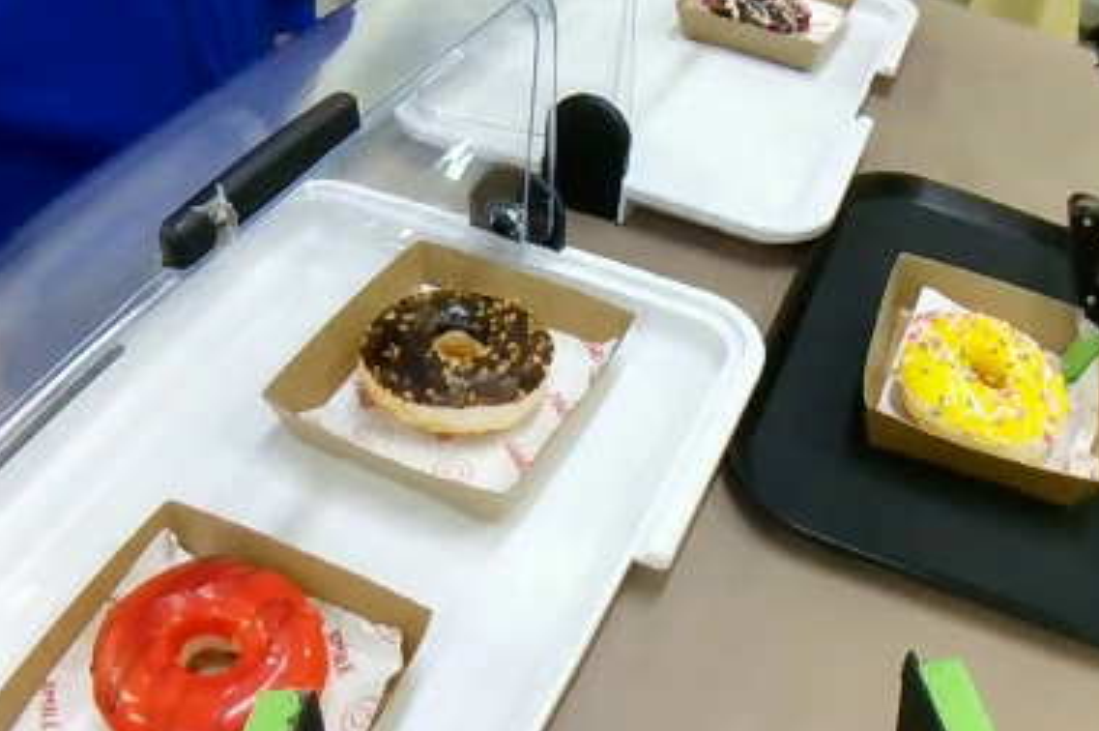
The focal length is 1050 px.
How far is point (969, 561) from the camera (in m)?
0.464
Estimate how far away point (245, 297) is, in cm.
56.8
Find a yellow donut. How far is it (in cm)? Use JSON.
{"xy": [981, 387], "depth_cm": 51.5}
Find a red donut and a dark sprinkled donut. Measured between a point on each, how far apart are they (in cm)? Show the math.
Red donut: at (169, 697), depth ≈ 35.7 cm
Dark sprinkled donut: at (448, 349), depth ≈ 50.5 cm
Difference in the image plane ≈ 16.0 cm
Depth difference = 50.5 - 35.7 = 14.8 cm
Total distance = √(difference in the image plane² + depth difference²) = √(16.0² + 14.8²) = 21.8 cm
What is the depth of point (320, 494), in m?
0.472
